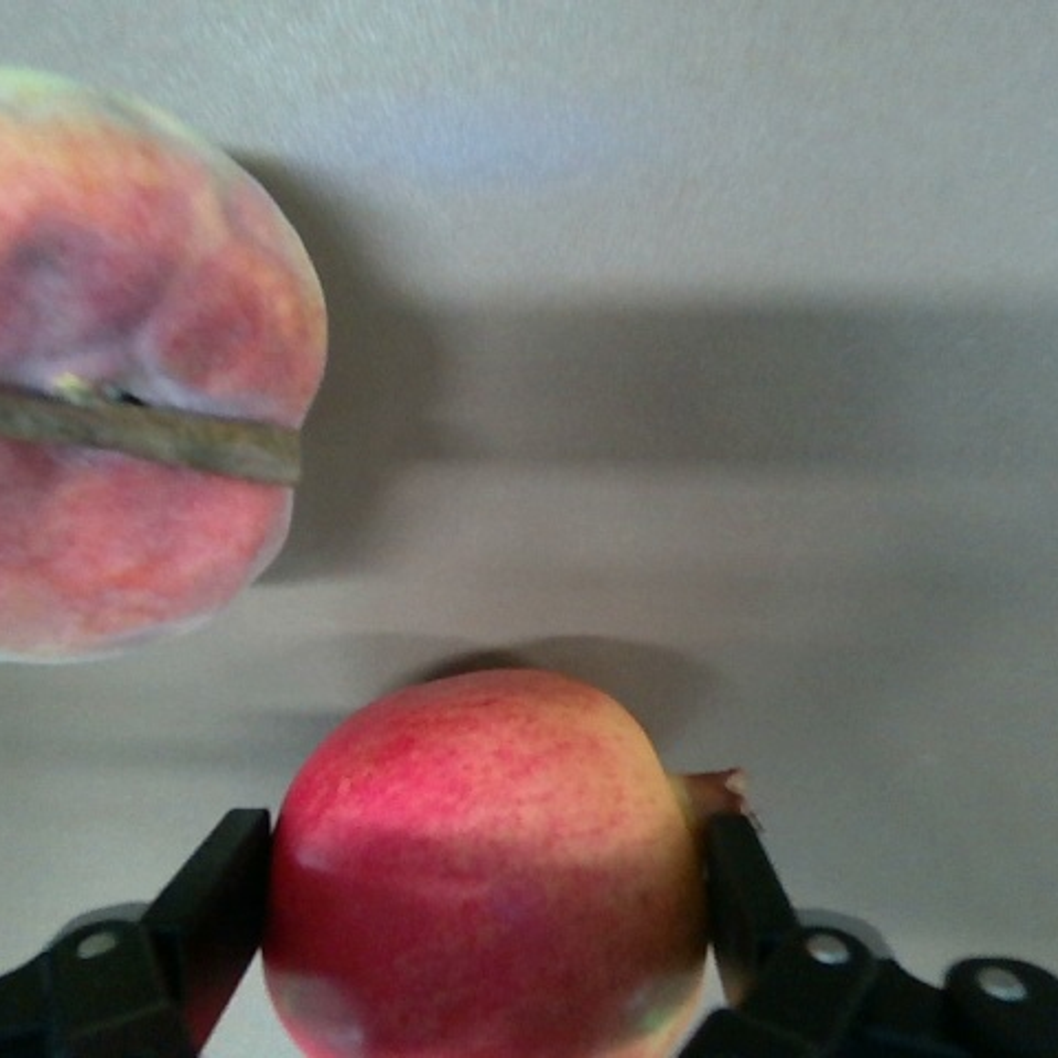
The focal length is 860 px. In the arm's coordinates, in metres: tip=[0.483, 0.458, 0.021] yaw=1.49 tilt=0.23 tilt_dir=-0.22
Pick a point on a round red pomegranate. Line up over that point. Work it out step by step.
Round red pomegranate: pixel (492, 862)
Where the gripper would land: (505, 766)
Gap right in the picture ≈ 0.003 m
Gap up in the picture ≈ 0.023 m, ignoring height (the point only appears below the landing spot because of the viewpoint)
Picture right, in the arm's axes = (cos(yaw), sin(yaw)) = (cos(1.49), sin(1.49)) = (0.081, 0.997)
Picture up, in the arm's axes = (-sin(yaw), cos(yaw)) = (-0.997, 0.081)
Move = gap right × picture right + gap up × picture up = 0.003 × (0.081, 0.997) + 0.023 × (-0.997, 0.081) = (-0.023, 0.005) m
New position = tip + move = (0.483, 0.458) + (-0.023, 0.005) = (0.460, 0.463) m
Length of the move = √((-0.023)² + 0.005²) = 0.024 m
Lined up before the move (within 0.02 m)? 0.024 ≥ 0.02, so no
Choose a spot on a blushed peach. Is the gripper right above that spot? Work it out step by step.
Blushed peach: pixel (54, 417)
Where the gripper would land: (505, 766)
Gap right in the picture ≈ -0.044 m
Gap up in the picture ≈ 0.092 m
Picture right, in the arm's axes = (cos(yaw), sin(yaw)) = (cos(1.49), sin(1.49)) = (0.081, 0.997)
Picture up, in the arm's axes = (-sin(yaw), cos(yaw)) = (-0.997, 0.081)
Move = gap right × picture right + gap up × picture up = -0.044 × (0.081, 0.997) + 0.092 × (-0.997, 0.081) = (-0.095, -0.036) m
New position = tip + move = (0.483, 0.458) + (-0.095, -0.036) = (0.388, 0.422) m
Length of the move = √((-0.095)² + (-0.036)²) = 0.102 m
Lined up (within 0.02 m)? 0.102 ≥ 0.02, so no
